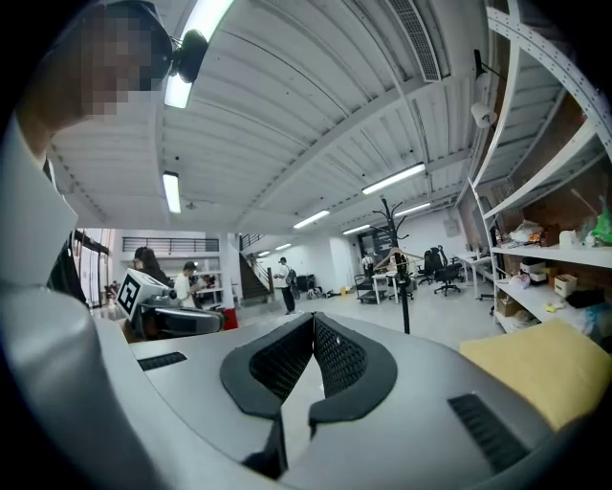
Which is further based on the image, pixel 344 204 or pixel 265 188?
pixel 344 204

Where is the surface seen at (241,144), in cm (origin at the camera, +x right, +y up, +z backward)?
(-96.1, 133.4, -162.2)

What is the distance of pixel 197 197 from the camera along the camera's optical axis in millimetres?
2470

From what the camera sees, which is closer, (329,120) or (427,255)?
(329,120)

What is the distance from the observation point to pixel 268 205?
351.0 centimetres

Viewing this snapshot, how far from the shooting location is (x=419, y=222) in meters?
5.11

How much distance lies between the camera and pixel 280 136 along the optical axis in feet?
5.35

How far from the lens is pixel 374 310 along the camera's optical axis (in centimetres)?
311.4

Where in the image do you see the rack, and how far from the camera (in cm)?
(402, 287), 112.9 cm

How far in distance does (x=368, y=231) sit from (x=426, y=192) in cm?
266.8

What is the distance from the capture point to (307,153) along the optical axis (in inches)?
75.20

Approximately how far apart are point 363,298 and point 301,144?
3766 mm

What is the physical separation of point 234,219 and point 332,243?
3608mm

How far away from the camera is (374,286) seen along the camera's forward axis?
140.57 inches

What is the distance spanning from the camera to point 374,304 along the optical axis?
11.604 feet

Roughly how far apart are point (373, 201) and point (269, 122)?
367.9 centimetres

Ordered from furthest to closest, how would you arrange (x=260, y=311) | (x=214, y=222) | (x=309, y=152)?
(x=260, y=311) → (x=214, y=222) → (x=309, y=152)

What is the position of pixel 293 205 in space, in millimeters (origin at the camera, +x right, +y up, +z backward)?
(-512, 1011, -3726)
